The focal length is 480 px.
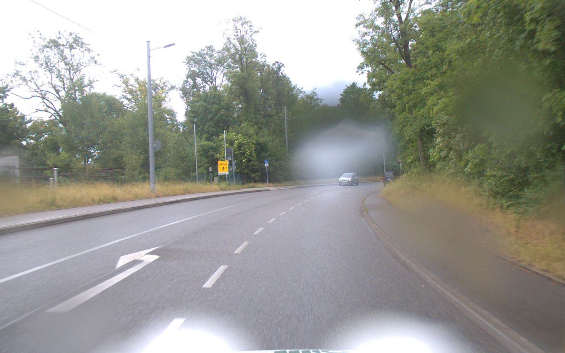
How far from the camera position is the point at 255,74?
6053 cm

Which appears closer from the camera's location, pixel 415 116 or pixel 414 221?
pixel 414 221

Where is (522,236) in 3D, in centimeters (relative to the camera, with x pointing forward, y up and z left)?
(773, -98, -383)

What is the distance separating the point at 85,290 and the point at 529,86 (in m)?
9.16

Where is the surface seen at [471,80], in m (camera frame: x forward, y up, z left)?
(14.31, 2.68, -5.56)

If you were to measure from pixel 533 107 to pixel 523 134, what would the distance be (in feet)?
1.73

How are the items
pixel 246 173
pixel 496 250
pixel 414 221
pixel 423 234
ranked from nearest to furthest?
pixel 496 250, pixel 423 234, pixel 414 221, pixel 246 173

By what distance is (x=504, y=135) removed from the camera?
1022cm

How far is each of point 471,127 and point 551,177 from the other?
5.49m

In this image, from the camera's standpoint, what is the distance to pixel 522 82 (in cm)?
982

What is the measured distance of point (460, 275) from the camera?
6631 millimetres

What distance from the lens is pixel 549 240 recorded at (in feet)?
22.0

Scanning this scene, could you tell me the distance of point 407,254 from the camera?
8.72m

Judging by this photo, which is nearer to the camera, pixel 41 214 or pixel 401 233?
pixel 401 233

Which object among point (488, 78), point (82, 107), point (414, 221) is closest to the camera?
point (488, 78)

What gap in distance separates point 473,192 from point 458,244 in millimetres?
3797

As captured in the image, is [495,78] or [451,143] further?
[451,143]

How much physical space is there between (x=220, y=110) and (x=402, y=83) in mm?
50006

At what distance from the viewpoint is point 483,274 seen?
658cm

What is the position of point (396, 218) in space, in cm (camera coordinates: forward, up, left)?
(1492, -134, -344)

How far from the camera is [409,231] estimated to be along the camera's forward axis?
11.6 meters

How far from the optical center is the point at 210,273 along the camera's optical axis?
724 cm

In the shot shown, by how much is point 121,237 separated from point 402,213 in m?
9.24
